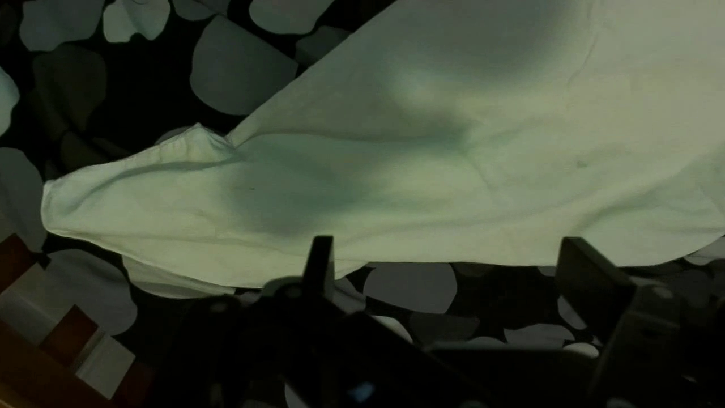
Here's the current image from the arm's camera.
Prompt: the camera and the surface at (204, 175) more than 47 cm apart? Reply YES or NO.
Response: NO.

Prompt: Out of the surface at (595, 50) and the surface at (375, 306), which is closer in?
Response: The surface at (595, 50).

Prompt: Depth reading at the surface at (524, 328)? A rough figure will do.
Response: Around 48 cm.

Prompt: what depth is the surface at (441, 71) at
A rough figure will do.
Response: Around 35 cm.

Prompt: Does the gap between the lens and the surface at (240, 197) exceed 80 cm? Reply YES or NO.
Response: NO.

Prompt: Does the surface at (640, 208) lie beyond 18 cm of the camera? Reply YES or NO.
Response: YES.

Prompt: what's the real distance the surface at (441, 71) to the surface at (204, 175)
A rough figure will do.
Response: Around 21 cm.

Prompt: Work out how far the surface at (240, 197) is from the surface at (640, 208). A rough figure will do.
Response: Around 36 cm.

